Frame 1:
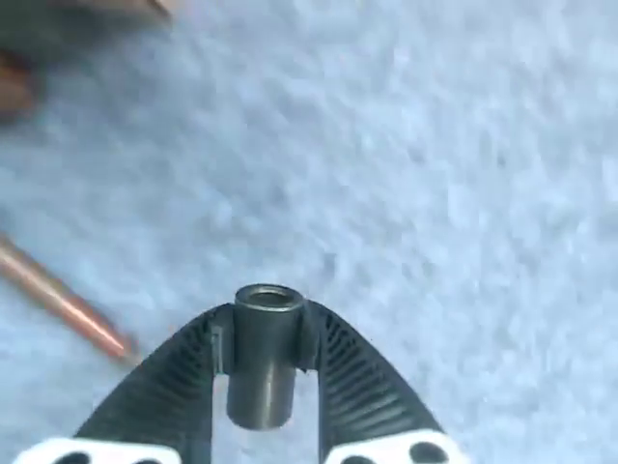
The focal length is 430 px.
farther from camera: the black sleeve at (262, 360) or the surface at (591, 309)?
surface at (591, 309)
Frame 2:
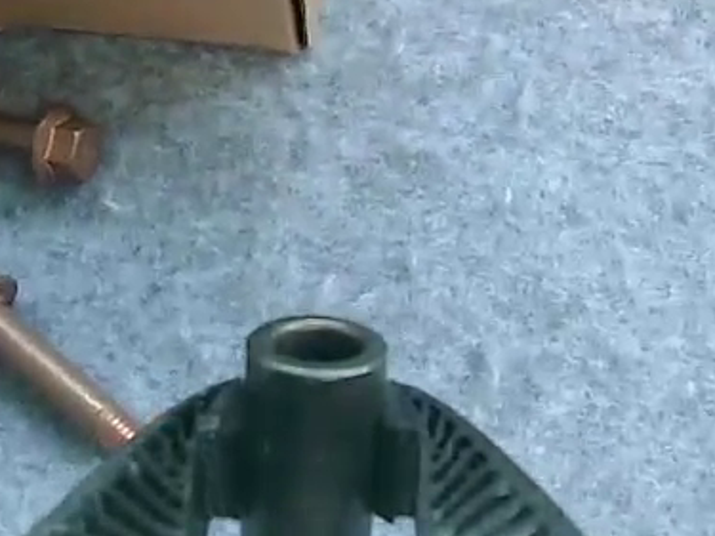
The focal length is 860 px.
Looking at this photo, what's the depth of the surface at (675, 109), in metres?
0.217
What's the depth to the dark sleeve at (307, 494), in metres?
0.113
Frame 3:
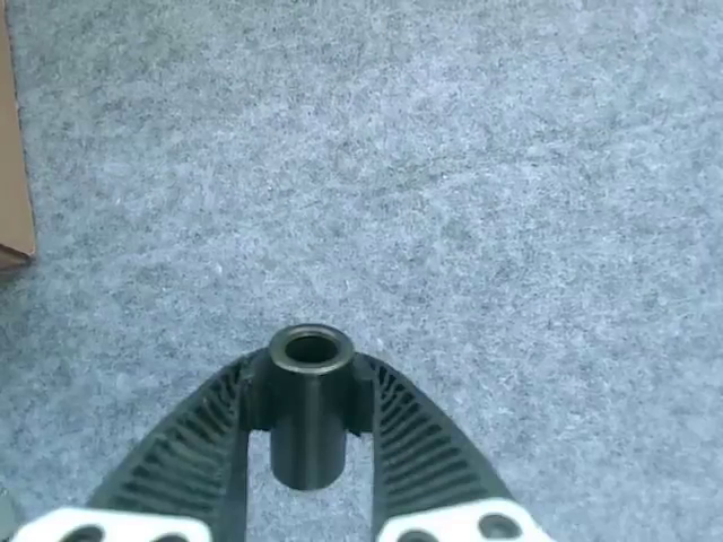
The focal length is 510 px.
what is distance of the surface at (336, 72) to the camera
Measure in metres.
0.202
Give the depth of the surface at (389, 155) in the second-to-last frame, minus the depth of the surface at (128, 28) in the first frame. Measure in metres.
0.084
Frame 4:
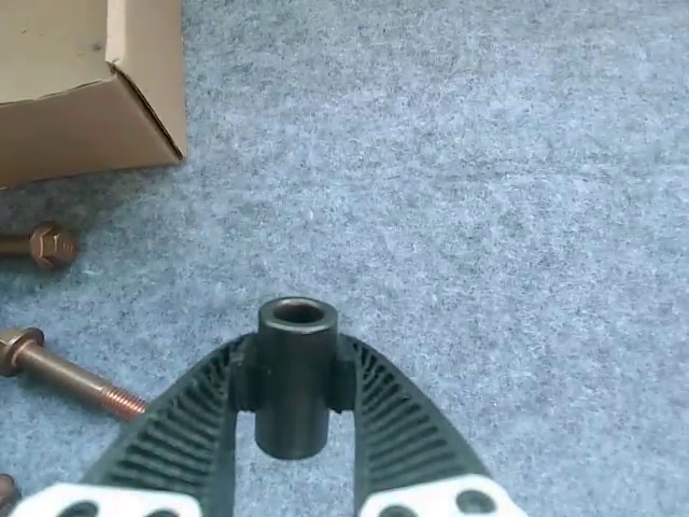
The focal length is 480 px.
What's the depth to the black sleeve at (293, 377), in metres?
0.110
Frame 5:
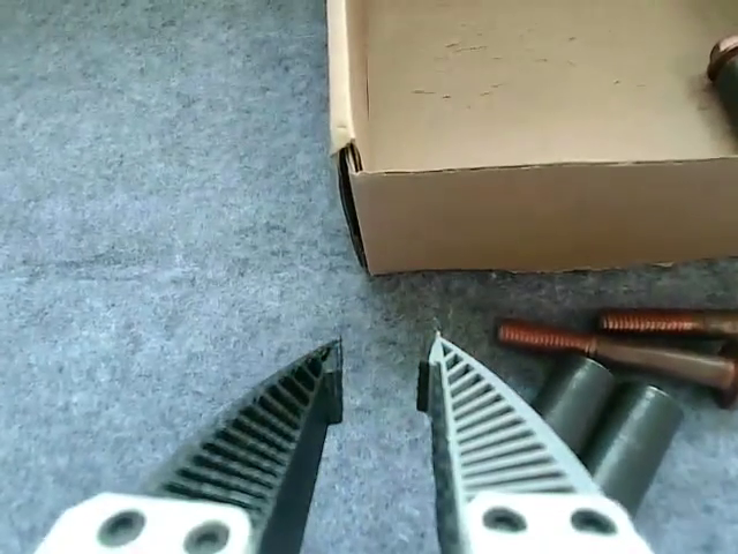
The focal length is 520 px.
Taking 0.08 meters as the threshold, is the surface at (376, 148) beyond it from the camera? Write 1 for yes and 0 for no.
1
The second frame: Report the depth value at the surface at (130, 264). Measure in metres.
0.214
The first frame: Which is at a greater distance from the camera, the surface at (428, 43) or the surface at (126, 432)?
surface at (428, 43)
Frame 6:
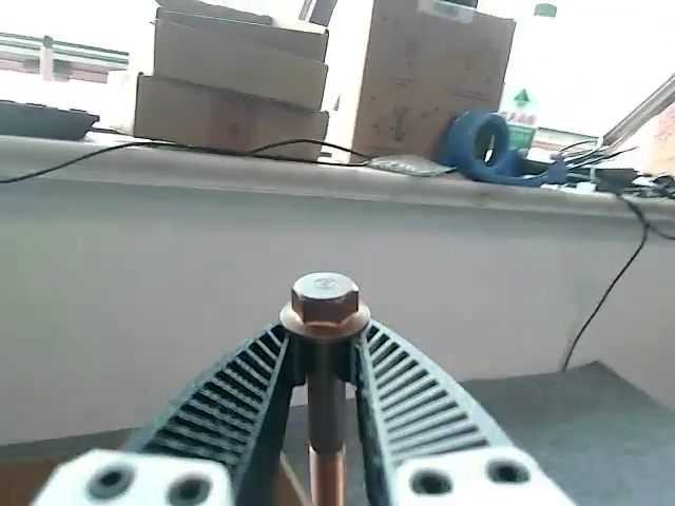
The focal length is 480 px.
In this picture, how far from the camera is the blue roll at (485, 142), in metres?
0.548
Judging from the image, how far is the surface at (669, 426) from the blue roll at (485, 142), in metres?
0.413
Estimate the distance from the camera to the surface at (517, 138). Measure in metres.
0.608
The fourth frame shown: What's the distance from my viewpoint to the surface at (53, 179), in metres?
0.221
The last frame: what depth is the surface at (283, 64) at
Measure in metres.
0.402
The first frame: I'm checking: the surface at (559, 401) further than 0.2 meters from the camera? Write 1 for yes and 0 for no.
0
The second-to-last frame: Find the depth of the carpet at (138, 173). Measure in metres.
0.206
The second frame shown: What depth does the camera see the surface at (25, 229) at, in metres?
0.219
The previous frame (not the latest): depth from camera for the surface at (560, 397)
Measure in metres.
0.137
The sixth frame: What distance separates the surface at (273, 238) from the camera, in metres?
0.459
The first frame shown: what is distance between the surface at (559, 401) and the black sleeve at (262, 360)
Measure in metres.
0.116
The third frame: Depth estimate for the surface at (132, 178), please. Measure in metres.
0.197
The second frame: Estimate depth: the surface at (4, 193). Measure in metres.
0.221
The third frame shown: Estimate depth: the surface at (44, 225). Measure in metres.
0.195
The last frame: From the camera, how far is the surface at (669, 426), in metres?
0.579
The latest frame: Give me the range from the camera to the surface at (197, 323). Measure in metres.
0.451
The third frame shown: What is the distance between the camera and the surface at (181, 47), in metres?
0.208
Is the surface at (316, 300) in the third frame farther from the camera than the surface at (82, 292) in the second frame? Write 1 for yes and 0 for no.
0
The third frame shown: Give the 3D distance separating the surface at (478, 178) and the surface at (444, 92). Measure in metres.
0.038
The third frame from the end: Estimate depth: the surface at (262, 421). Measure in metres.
0.117
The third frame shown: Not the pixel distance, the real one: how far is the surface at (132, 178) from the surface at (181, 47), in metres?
0.058
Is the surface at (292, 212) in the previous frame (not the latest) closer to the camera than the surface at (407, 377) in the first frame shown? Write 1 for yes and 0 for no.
0
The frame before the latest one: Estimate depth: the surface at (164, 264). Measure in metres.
0.185
